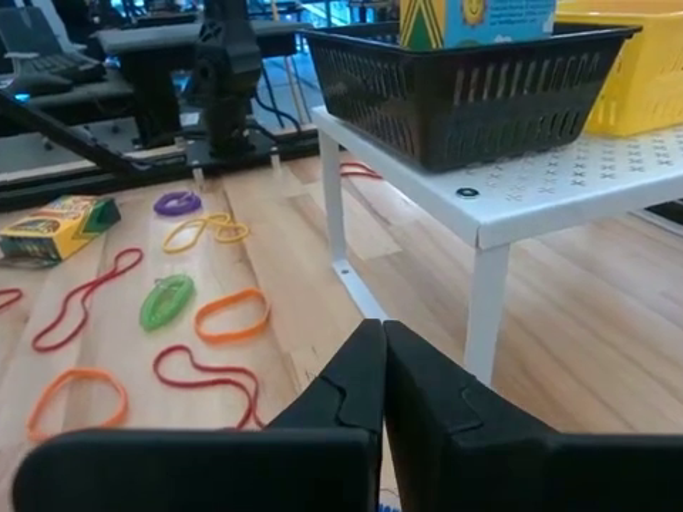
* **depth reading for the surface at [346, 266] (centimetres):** 40.1
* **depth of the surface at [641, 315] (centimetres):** 32.1
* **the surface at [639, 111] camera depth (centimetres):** 22.4
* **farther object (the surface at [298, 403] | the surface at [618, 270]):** surface at [618, 270]
